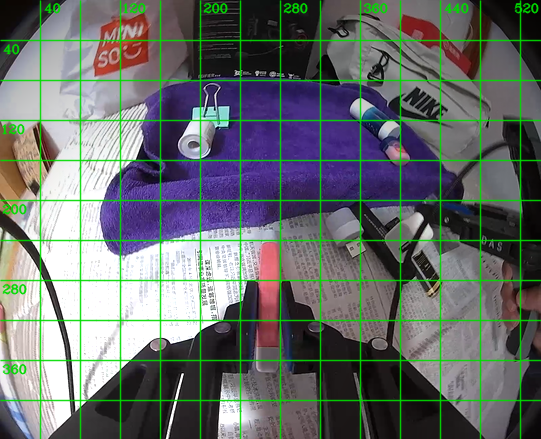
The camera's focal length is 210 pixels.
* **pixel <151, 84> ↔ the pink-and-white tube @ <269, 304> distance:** 34.2 centimeters
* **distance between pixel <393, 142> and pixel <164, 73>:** 34.6 centimeters
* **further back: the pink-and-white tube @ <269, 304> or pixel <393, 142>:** pixel <393, 142>
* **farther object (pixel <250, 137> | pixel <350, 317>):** pixel <250, 137>
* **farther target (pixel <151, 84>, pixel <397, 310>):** pixel <151, 84>
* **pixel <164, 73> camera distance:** 22.2 centimeters
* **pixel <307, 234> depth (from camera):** 15.3 centimeters
